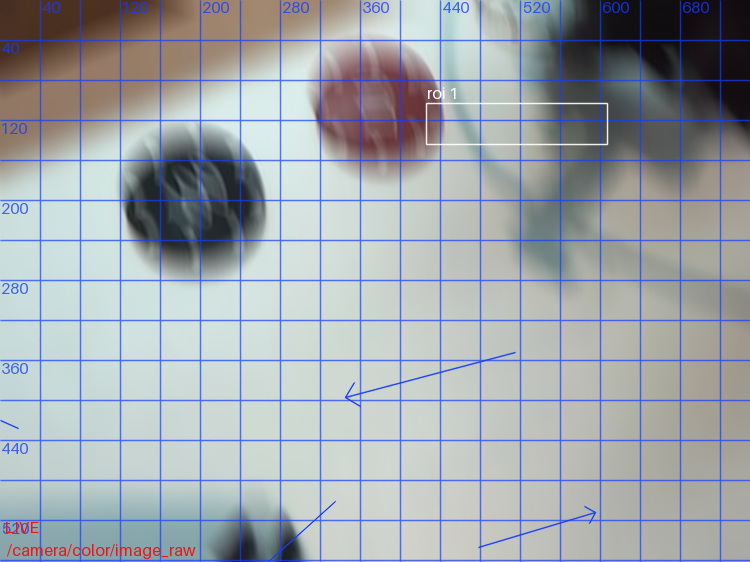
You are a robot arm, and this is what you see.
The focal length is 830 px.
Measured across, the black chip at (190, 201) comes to 3.8 centimetres.
